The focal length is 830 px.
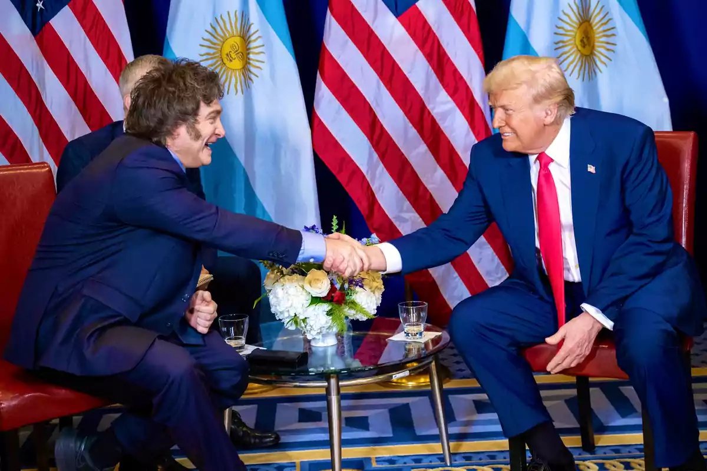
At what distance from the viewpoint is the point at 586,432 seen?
297 centimetres

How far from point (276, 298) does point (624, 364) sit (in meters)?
1.08

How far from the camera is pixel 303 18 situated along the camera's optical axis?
15.2 ft

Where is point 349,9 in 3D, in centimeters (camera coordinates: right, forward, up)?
(-2, 396, 108)

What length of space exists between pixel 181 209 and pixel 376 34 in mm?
1935

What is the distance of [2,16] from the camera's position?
3920mm

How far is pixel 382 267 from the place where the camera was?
9.39ft

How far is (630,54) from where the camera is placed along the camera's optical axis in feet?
13.0

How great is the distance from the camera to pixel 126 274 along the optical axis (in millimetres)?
2371

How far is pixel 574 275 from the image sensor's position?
8.96 feet

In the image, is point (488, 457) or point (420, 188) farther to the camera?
point (420, 188)

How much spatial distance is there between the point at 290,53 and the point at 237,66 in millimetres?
266

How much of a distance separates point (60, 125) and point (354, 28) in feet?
4.81

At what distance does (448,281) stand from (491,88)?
159 cm

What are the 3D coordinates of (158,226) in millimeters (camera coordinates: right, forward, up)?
(-562, 2396, 26)

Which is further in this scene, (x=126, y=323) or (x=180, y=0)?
(x=180, y=0)

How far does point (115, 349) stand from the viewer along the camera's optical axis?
2.28 meters

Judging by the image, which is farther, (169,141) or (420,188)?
(420,188)

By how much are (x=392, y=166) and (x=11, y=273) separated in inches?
74.7

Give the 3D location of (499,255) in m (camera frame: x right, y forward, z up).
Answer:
(0.73, 4.12, -0.10)

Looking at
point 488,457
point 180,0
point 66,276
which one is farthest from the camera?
point 180,0

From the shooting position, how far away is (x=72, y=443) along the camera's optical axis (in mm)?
2395

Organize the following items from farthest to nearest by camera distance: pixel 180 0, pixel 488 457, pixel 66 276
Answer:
pixel 180 0
pixel 488 457
pixel 66 276
